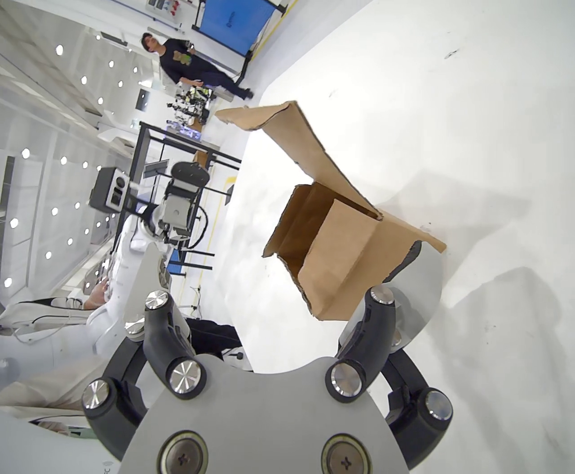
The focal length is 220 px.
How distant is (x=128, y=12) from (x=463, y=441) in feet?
15.488

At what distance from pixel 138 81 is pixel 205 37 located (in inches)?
89.18

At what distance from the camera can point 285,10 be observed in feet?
8.696

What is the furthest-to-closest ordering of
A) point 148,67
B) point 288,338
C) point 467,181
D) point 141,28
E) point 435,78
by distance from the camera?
point 148,67
point 141,28
point 288,338
point 435,78
point 467,181

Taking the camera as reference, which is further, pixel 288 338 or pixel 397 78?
pixel 288 338

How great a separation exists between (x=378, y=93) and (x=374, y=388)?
0.305 m

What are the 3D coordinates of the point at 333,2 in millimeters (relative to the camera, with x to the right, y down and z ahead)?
(556, -1999, 1679)

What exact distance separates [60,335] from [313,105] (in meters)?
0.701

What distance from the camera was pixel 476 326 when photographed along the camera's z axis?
0.128m

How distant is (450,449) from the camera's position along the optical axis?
0.122m

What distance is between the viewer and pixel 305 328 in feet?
0.908

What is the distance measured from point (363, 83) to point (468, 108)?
153mm

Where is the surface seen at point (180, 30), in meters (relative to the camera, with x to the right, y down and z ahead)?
(-1.336, -3.128, 3.116)

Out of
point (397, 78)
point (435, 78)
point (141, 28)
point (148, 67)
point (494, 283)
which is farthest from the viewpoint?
point (148, 67)

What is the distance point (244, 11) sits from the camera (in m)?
2.755

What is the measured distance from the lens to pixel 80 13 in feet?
8.561

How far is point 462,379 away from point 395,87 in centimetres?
26.9

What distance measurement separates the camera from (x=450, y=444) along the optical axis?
12.3 centimetres

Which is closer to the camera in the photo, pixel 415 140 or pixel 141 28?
pixel 415 140

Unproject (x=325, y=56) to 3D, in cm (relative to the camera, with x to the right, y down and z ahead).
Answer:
(9.9, -31.5, 35.9)

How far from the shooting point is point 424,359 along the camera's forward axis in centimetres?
15.1

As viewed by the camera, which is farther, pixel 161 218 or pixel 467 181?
pixel 161 218

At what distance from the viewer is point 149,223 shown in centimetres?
40.8
